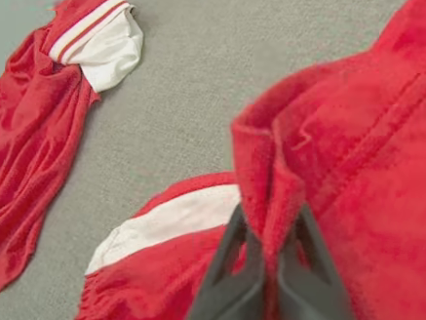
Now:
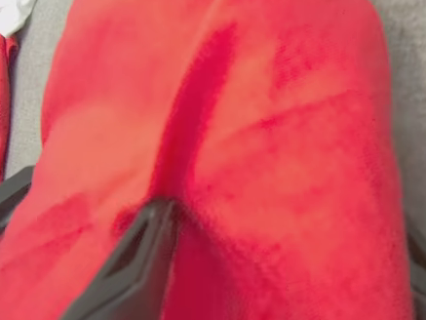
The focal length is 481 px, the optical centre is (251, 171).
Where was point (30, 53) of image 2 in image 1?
[116, 116]
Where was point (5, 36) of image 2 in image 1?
[94, 90]
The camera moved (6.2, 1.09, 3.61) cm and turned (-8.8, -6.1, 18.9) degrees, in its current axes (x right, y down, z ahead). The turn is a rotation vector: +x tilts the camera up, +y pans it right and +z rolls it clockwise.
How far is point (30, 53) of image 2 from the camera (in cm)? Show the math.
Same point in image 1: (116, 116)
Lens distortion: small
Corrected for the turn = (116, 116) rotated by (8.8, 6.1, -18.9) degrees = (144, 82)
Parallax in x = 144 − 30 = 114 px
Pixels from centre = 144 − 251 = -107 px
Depth = (focal length × move right − pixels from centre × move ahead) ÷ parallax = (481 × 6.2 − (-107) × 3.61) ÷ 114 = (2982.2 − (-386.27)) ÷ 114 = 3368.47 ÷ 114 = 29.5 cm
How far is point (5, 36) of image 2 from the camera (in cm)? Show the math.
Same point in image 1: (94, 90)
Lens distortion: small
Corrected for the turn = (94, 90) rotated by (8.8, 6.1, -18.9) degrees = (115, 64)
Parallax in x = 115 − 5 = 110 px
Pixels from centre = 115 − 251 = -136 px
Depth = (focal length × move right − pixels from centre × move ahead) ÷ parallax = (481 × 6.2 − (-136) × 3.61) ÷ 110 = (2982.2 − (-490.96)) ÷ 110 = 3473.16 ÷ 110 = 31.6 cm
